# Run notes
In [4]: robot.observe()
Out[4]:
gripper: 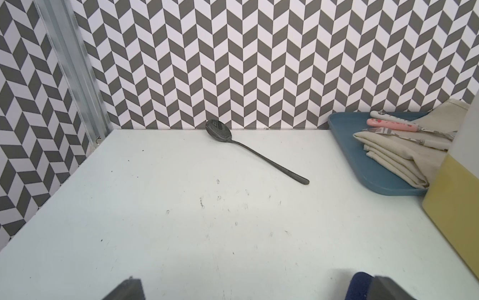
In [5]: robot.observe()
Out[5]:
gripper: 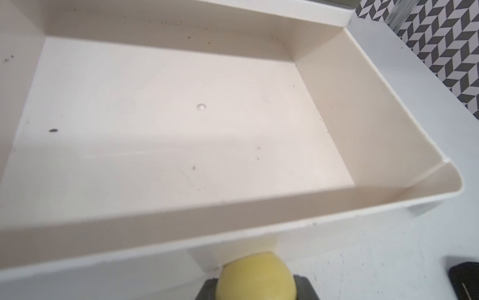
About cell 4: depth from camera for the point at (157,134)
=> 0.455 m
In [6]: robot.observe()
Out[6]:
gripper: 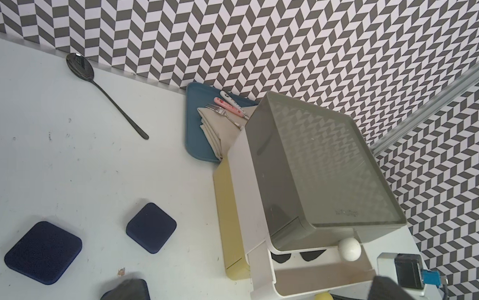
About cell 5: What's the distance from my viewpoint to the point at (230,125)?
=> 0.164 m
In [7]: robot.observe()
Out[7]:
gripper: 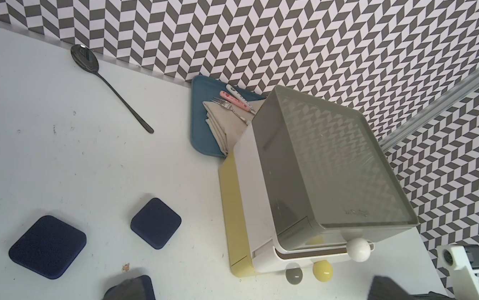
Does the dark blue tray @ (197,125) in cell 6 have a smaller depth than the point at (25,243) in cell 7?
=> No
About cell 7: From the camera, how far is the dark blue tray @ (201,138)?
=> 0.502 m
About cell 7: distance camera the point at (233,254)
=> 0.395 m
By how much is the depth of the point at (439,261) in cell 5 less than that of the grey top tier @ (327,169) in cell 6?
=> 0.089 m
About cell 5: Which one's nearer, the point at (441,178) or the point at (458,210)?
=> The point at (441,178)
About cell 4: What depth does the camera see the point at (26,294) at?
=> 0.224 m
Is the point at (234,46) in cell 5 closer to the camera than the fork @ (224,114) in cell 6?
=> Yes
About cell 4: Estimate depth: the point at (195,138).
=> 0.440 m
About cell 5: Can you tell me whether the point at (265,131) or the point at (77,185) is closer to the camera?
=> The point at (77,185)
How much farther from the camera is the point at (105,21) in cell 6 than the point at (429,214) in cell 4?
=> 0.185 m
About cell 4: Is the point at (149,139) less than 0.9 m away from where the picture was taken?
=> Yes
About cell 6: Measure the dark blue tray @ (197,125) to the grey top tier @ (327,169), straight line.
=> 0.306 m
